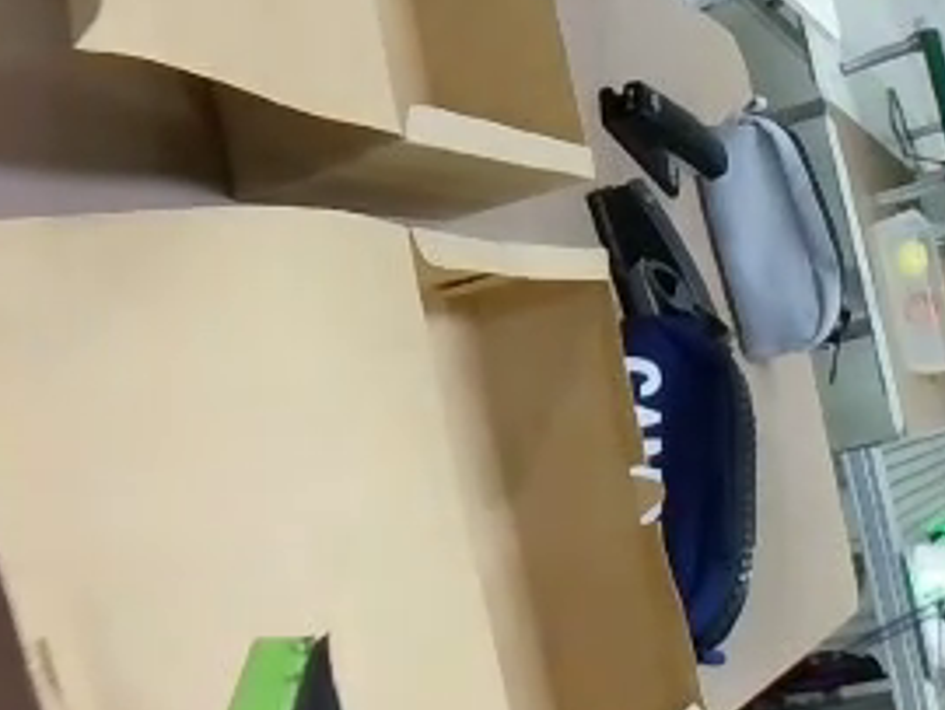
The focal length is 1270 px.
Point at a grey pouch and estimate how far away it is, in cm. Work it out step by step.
Position in the image: (775, 239)
Edges: (742, 117), (805, 350)
Size in the image = sqrt((805 - 742)^2 + (350 - 117)^2) = 241 px
Real size ≈ 22.2 cm
Distance from the camera = focal length * real size / size in the image = 1270 * 22.2 / 241 = 117.0 cm
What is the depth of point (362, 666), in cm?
37.5
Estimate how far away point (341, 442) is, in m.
0.397
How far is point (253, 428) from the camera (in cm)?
36.2
